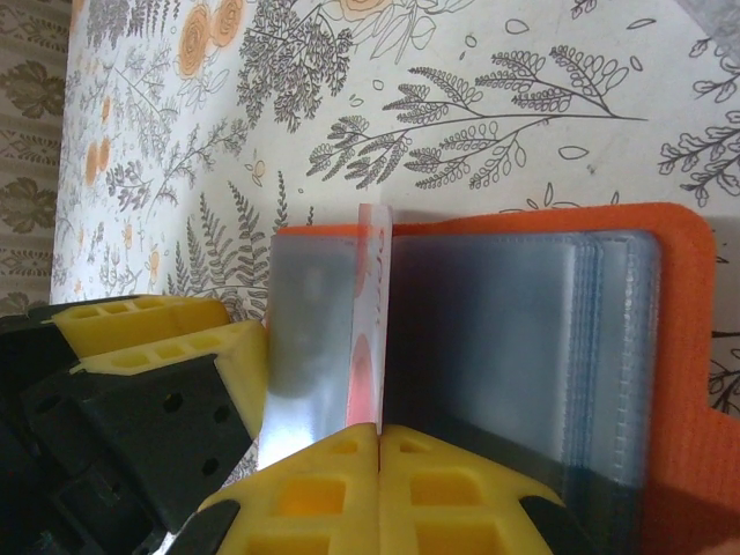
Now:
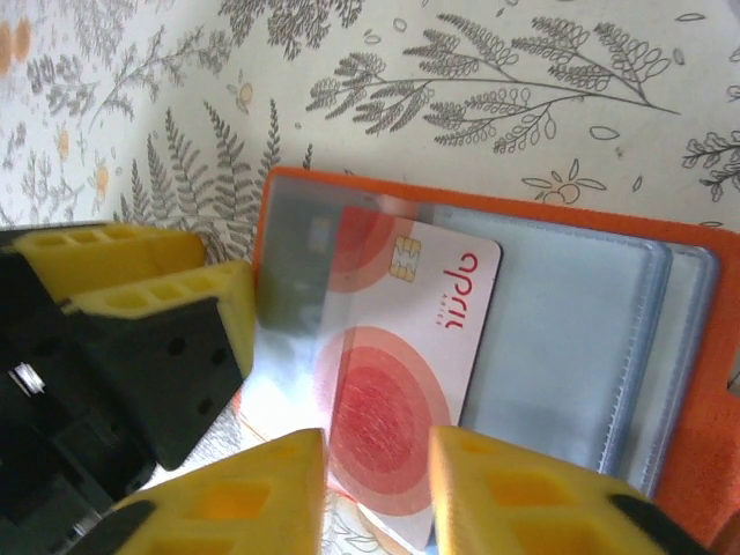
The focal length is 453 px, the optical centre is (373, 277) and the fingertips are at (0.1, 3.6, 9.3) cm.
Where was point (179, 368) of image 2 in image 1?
[177, 425]
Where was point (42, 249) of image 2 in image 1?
[75, 320]
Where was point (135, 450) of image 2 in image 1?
[141, 512]
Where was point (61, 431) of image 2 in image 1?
[60, 489]
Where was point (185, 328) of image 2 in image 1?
[181, 384]
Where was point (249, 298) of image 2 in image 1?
[257, 356]
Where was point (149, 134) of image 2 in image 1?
[188, 217]
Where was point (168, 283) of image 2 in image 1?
[174, 343]
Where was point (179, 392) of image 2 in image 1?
[180, 453]
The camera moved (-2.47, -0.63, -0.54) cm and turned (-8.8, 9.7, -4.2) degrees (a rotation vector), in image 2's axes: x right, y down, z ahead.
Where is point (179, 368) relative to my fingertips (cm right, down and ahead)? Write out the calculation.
Match in image 1: (177, 425)
Lens distortion: small
Without the rotation = (177, 425) rotated by (8.8, -9.7, 4.2) degrees = (79, 343)
Shift in x = 79 − 179 = -100 px
Pixels from centre = 79 − 373 = -294 px
Depth = (focal length × move right − pixels from centre × move ahead) ÷ shift = (453 × (-2.47) − (-294) × (-0.54)) ÷ (-100) = (-1118.91 − 158.76) ÷ (-100) = -1277.67 ÷ (-100) = 12.8 cm
Right of the camera = (x − centre x) × depth ÷ focal length = (179 − 373) × 12.8 ÷ 453 = -5.5 cm
Down from the camera = (y − centre y) × depth ÷ focal length = (368 − 277) × 12.8 ÷ 453 = 2.6 cm
From the fingertips = (right, down, depth) − fingertips = (-5.5, 2.6, 12.8) − (0.1, 3.6, 9.3) = (-5.6, -1.0, 3.5) cm
Between the fingers? no
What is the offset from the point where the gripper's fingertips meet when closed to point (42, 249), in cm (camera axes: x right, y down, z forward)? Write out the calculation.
Match in image 1: (75, 320)
Lens distortion: small
Without the rotation = (75, 320) rotated by (8.8, -9.7, 4.2) degrees = (-50, 223)
Shift in x = -50 − 42 = -92 px
Pixels from centre = -50 − 373 = -423 px
Depth = (focal length × move right − pixels from centre × move ahead) ÷ shift = (453 × (-2.47) − (-423) × (-0.54)) ÷ (-92) = (-1118.91 − 228.42) ÷ (-92) = -1347.33 ÷ (-92) = 14.6 cm
Right of the camera ≈ -10.8 cm
Down from the camera ≈ -0.9 cm
From the fingertips = (right, down, depth) − fingertips = (-10.8, -0.9, 14.6) − (0.1, 3.6, 9.3) = (-10.9, -4.5, 5.3) cm
Between the fingers? no
